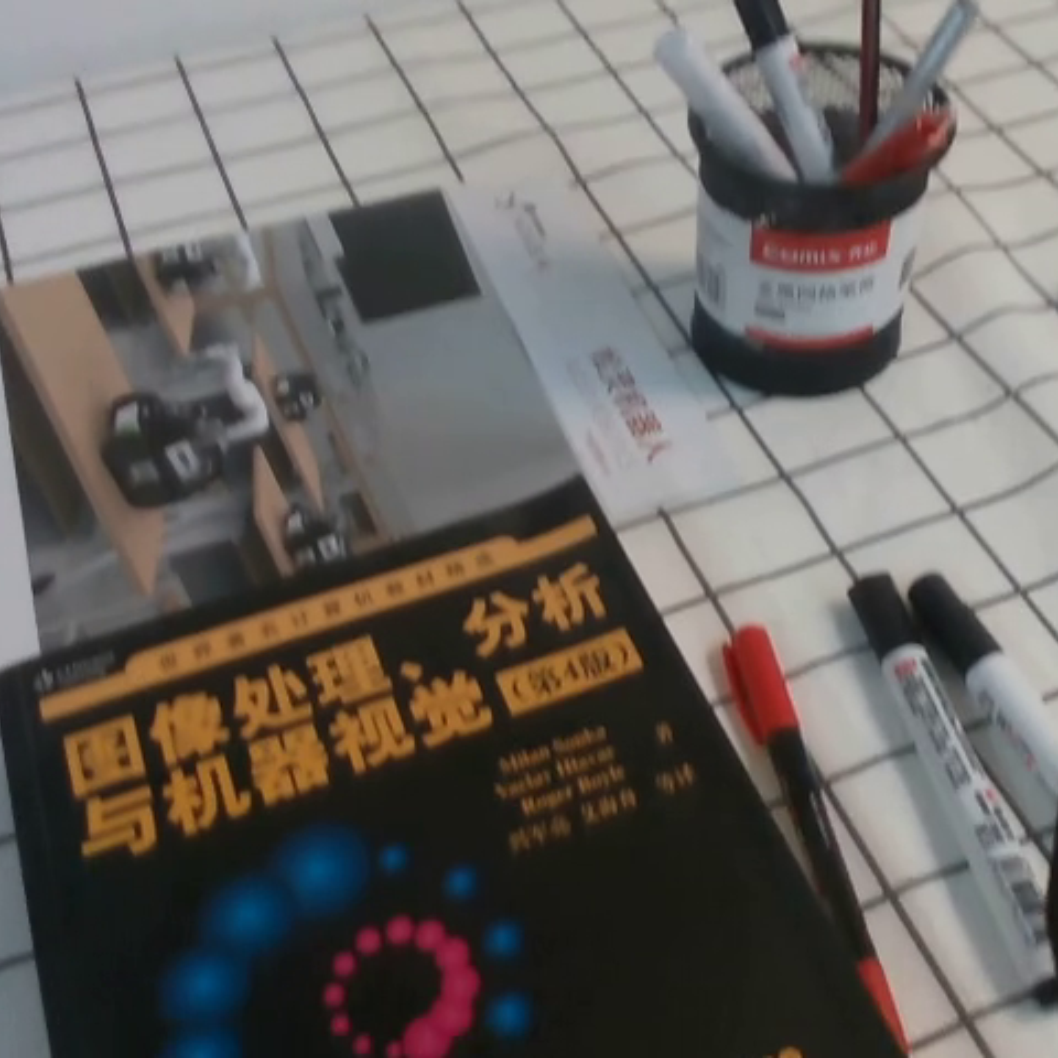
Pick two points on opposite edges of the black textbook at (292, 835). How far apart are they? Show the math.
Real size ≈ 18.9 cm
Edges: (26, 876), (740, 767)
Apparent size = √((740 − 26)² + (876 − 767)²) = 722 px
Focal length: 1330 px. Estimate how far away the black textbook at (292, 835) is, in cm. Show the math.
Depth = focal length × real size ÷ apparent size = 1330 × 18.9 ÷ 722 = 34.8 cm
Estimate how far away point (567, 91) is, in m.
0.637
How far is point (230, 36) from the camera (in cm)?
66.2
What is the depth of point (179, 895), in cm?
34.3
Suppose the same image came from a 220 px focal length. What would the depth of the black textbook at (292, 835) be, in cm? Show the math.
Depth = focal length × real size ÷ apparent size = 220 × 18.9 ÷ 722 = 5.8 cm
